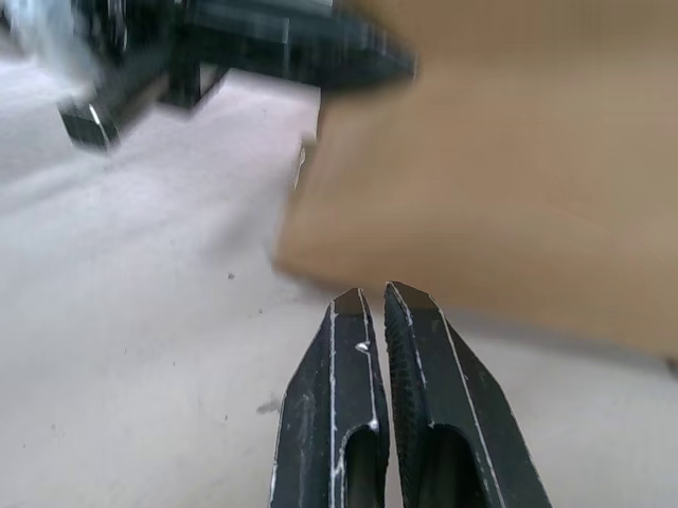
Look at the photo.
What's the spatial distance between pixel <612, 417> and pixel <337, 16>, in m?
0.16 meters.
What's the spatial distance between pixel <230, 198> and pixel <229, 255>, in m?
0.03 meters.
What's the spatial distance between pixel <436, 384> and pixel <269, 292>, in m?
0.10 meters.
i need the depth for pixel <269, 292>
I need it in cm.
16 centimeters.
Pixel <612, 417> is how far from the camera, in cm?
13 centimeters.
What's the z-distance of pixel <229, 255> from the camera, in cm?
17 centimeters.
